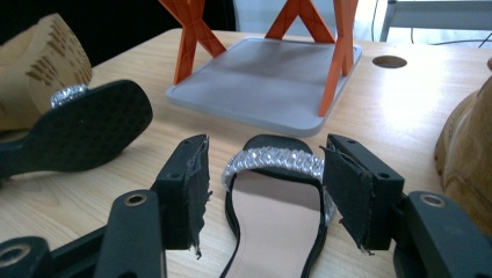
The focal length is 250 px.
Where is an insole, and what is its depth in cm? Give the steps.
Location: (275, 204)
Endpoints: (239, 224), (317, 229)
Apparent size = sqrt((317 - 239)**2 + (229 - 224)**2) = 78 px
True size ~ 5.8 cm
Distance from the camera = focal length * true size / apparent size = 250 * 5.8 / 78 = 18.6 cm
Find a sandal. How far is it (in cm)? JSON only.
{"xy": [84, 131], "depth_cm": 24.6}
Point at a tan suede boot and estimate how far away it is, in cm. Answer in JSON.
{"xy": [45, 64], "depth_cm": 35.7}
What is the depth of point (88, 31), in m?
1.018
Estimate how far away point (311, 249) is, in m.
0.172
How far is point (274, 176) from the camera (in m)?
0.230
